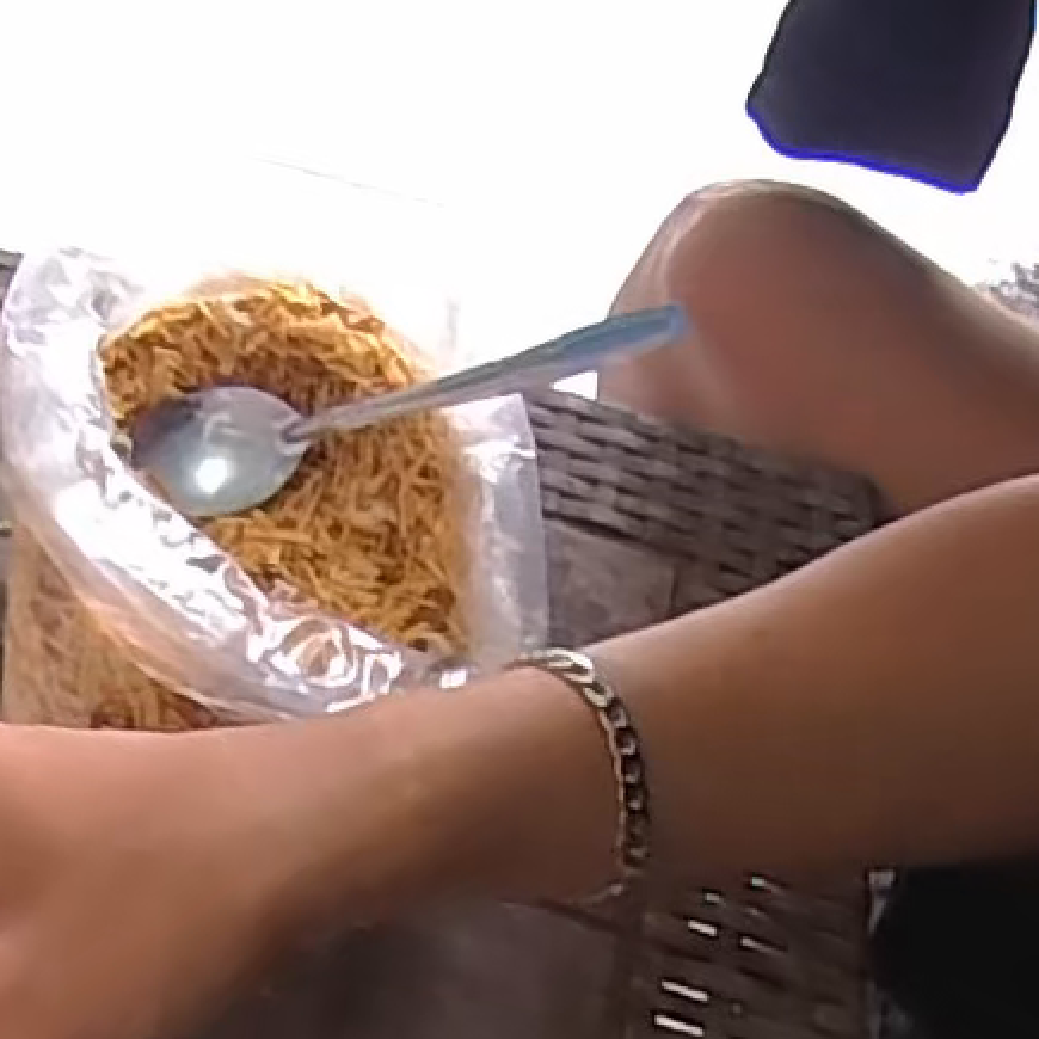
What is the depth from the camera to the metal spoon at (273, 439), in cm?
39.1
